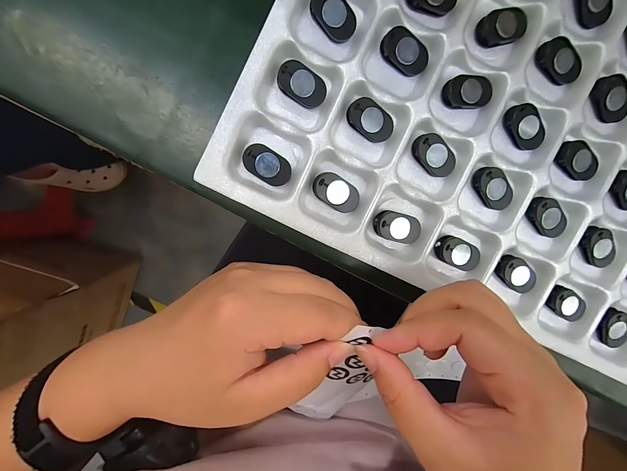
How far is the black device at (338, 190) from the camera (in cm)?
17.7
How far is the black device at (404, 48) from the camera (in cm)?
17.2
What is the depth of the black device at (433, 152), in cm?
18.0
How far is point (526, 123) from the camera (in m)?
0.181
